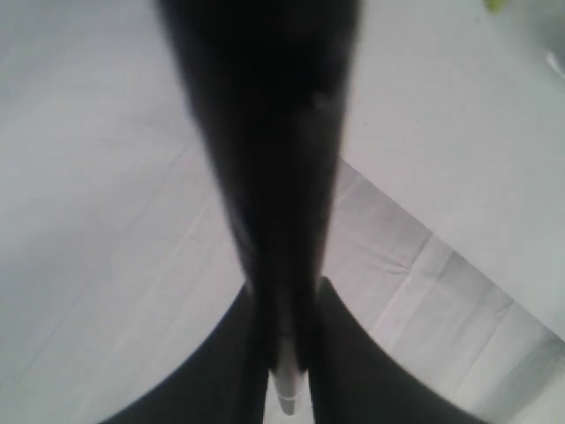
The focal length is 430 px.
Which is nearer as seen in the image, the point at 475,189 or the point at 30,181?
the point at 475,189

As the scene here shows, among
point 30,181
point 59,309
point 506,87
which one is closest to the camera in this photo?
point 506,87

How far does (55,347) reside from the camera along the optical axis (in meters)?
0.45

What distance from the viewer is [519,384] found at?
0.88m

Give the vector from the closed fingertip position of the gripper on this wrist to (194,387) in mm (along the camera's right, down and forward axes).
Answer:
(-15, -1, -51)

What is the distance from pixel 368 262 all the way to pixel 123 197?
1.125ft

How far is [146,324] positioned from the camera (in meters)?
0.49

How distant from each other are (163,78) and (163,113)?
1.33 inches

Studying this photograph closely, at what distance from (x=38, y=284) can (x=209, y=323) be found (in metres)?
0.19

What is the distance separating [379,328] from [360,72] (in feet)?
1.78

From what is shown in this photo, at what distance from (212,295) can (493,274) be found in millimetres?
340

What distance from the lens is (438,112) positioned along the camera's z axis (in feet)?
0.57

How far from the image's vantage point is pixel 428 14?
0.380 ft

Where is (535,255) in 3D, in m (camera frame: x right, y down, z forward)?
(0.169, 0.042, 0.293)

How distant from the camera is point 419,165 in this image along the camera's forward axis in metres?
0.27

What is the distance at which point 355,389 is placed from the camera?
0.07m

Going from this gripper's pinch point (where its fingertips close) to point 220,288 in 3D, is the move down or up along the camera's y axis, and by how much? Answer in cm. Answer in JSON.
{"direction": "down", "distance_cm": 8.2}

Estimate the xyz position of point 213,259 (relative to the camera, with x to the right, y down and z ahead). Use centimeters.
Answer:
(-7.9, 7.7, 50.0)

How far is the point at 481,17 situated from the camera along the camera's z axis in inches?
4.05

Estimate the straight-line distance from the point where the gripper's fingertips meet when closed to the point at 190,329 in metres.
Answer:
0.43

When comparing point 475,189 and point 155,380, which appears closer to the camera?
point 475,189

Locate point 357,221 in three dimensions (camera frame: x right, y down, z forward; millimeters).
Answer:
(102, 39, 581)

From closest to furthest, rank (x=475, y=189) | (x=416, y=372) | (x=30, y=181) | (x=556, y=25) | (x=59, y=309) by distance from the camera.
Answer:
(x=556, y=25), (x=475, y=189), (x=30, y=181), (x=59, y=309), (x=416, y=372)

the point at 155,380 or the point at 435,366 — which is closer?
the point at 155,380

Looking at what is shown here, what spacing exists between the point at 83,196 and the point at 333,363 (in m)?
0.40

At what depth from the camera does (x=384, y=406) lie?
0.06m

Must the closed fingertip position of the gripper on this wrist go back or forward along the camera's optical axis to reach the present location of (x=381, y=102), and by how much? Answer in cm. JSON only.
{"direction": "forward", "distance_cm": 8.8}
